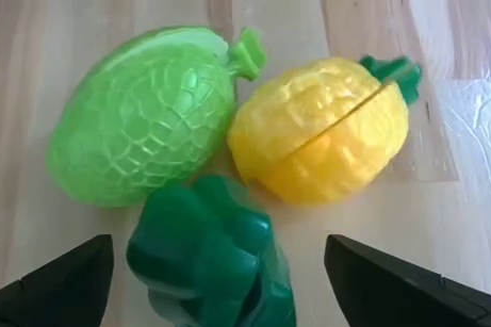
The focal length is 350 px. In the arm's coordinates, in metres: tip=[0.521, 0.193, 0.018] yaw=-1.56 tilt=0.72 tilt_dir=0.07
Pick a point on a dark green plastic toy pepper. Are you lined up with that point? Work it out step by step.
Dark green plastic toy pepper: pixel (206, 259)
Where the gripper would land if lowered straight down: (228, 249)
Gap right in the picture ~ -0.007 m
Gap up in the picture ~ -0.008 m
Picture right, in the arm's axes = (cos(yaw), sin(yaw)) = (cos(-1.56), sin(-1.56)) = (0.011, -1.000)
Picture up, in the arm's axes = (-sin(yaw), cos(yaw)) = (1.000, 0.011)
Move = gap right * picture right + gap up * picture up = -0.007 * (0.011, -1.000) + (-0.008) * (1.000, 0.011) = (-0.008, 0.007) m
Goal = tip + move = (0.521, 0.193) + (-0.008, 0.007) = (0.513, 0.200) m
Distance to move = sqrt((-0.008)**2 + 0.007**2) = 0.011 m
Lined up (within 0.02 m)? 0.011 < 0.02, so yes
